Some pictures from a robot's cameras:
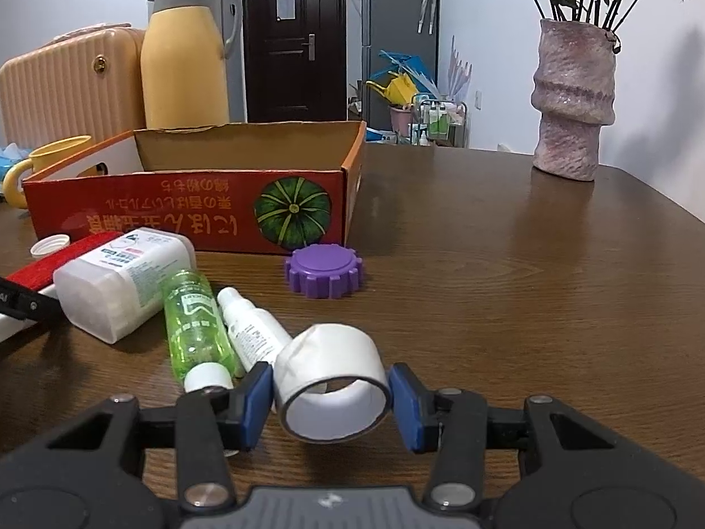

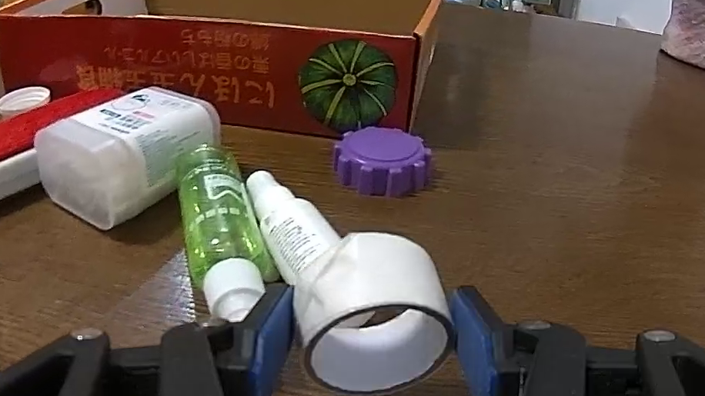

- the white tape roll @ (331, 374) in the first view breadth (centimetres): 3.6
